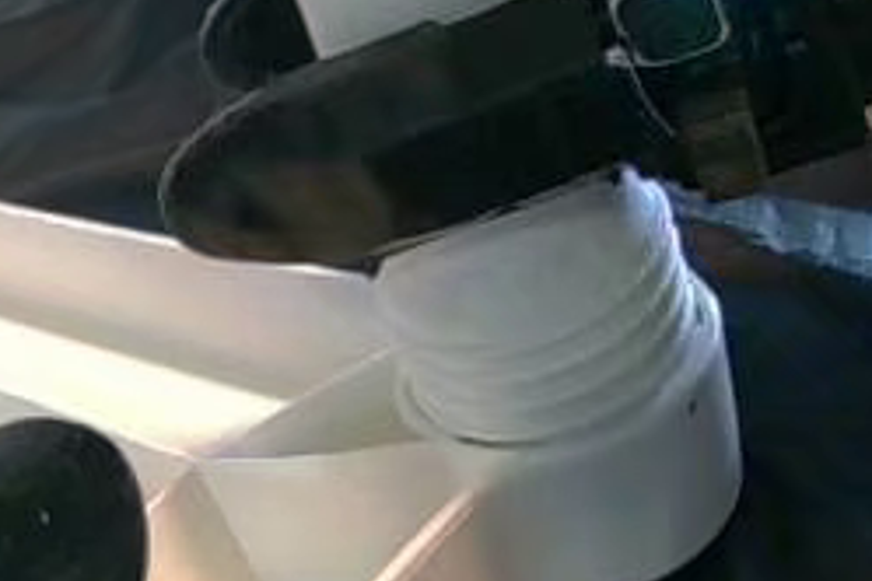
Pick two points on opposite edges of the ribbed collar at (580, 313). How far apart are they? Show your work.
Physical span: about 4.9 cm
Edge pixels: (395, 384), (690, 272)
Apparent span = sqrt((690 - 395)^2 + (384 - 272)^2) = 316 px
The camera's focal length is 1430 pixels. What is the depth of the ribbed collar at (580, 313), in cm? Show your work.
Depth = focal length * physical span / apparent span = 1430 * 4.9 / 316 = 22.2 cm
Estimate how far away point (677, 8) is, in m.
0.164
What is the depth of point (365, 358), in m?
0.253
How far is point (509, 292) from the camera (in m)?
0.201
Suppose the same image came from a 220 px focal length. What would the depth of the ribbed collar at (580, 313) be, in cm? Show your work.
Depth = focal length * physical span / apparent span = 220 * 4.9 / 316 = 3.4 cm
